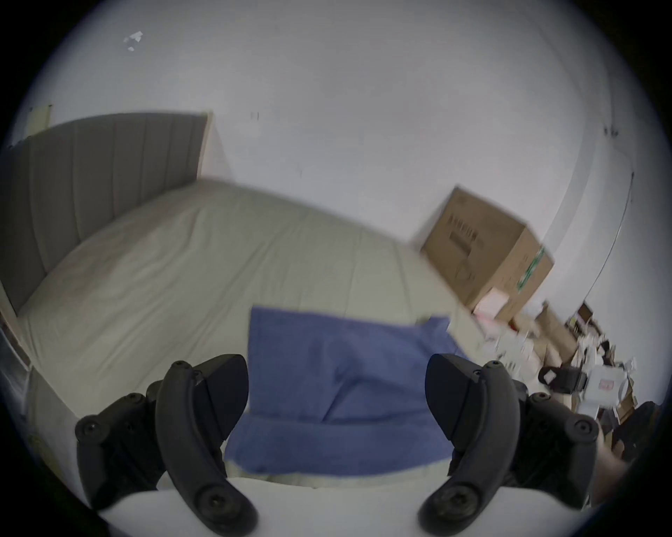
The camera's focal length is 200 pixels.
Operator: I need to know which is nearer the camera, point 450,179 or point 394,134.
Robot: point 394,134
Operator: I'm wondering how far point 300,193 is from point 421,316. (Unit: inches) A rough figure will do. Spell it out.
Robot: thirty-five inches
Operator: Which has the larger distance to the camera, point 300,193 or point 292,229?
Robot: point 300,193
Operator: is point 421,316 closer than 34 inches to the camera
(yes/no)
Robot: yes
